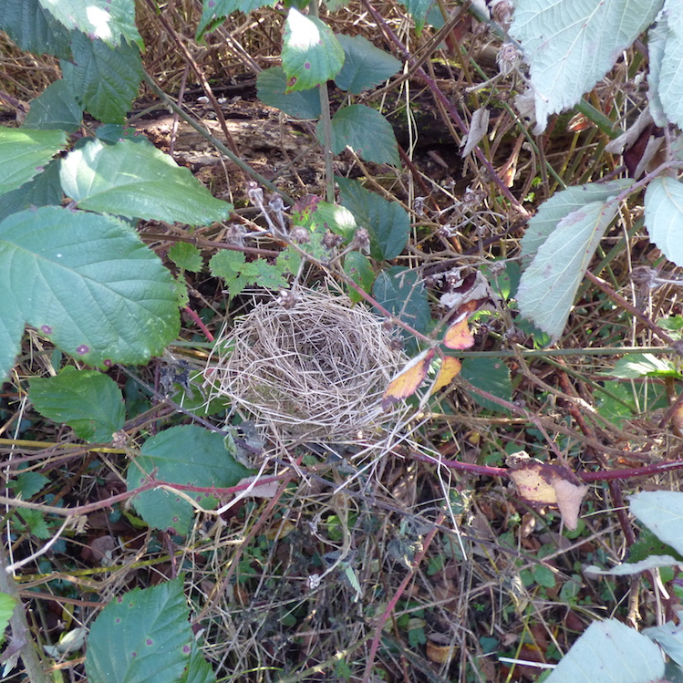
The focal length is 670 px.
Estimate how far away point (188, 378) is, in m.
0.44
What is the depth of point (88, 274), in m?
0.32
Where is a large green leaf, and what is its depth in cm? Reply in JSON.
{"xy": [36, 289], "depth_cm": 31.3}
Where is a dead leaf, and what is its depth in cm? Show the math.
Location: (548, 486)
Endpoints: (507, 459), (579, 507)
Size in pixels = √((579 − 507)² + (507 − 459)²) = 87 px
Real size ≈ 4.9 cm
Distance from the camera = focal length × real size / size in pixels = 670 × 4.9 / 87 = 37.7 cm
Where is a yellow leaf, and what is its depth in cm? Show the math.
Location: (408, 379)
Endpoints: (382, 408), (434, 349)
Size in pixels = √((434 − 382)² + (408 − 349)²) = 79 px
Real size ≈ 4.2 cm
Distance from the camera = focal length × real size / size in pixels = 670 × 4.2 / 79 = 35.6 cm
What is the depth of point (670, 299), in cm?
56.7
